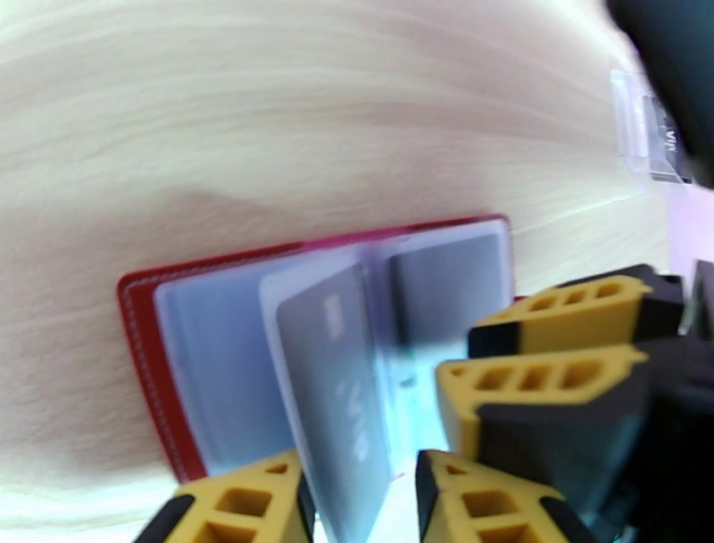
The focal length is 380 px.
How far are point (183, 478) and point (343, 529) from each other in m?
0.05

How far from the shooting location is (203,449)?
9.7 centimetres

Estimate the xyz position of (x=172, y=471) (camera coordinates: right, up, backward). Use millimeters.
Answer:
(-61, -62, -99)

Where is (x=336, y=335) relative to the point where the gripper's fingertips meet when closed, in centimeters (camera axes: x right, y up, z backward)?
(-0.9, 3.3, -1.0)

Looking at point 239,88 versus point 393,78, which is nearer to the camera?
point 239,88

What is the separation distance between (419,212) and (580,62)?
0.23 m

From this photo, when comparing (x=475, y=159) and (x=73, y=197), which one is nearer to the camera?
(x=73, y=197)

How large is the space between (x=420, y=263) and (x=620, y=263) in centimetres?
24.1

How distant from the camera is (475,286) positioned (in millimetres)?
143

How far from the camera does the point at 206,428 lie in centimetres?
9.7

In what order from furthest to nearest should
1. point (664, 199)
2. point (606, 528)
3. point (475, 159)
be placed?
point (664, 199) > point (475, 159) > point (606, 528)

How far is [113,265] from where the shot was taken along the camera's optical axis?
9.0cm

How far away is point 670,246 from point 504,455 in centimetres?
54.1

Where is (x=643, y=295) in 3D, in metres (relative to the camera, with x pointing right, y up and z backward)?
(0.080, -0.004, -0.082)

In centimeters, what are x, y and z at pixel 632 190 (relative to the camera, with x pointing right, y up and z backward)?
(26.5, 8.6, -28.2)

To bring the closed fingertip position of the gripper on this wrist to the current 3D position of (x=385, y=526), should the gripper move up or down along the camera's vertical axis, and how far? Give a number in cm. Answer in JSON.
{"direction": "down", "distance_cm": 6.7}

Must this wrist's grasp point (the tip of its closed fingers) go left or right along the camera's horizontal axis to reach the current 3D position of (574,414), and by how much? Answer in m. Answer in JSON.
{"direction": "right", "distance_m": 0.038}

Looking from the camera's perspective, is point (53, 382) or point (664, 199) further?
point (664, 199)

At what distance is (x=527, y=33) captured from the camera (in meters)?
0.18

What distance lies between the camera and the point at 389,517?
14.8 cm

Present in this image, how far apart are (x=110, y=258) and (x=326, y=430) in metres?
0.08

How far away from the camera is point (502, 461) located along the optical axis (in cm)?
7.1

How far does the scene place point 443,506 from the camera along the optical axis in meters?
0.06

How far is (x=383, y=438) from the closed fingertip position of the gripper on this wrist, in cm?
3.6

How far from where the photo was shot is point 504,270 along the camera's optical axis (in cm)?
15.2

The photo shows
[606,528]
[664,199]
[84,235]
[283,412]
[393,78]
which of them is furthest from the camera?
[664,199]

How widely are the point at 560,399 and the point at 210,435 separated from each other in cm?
9.4
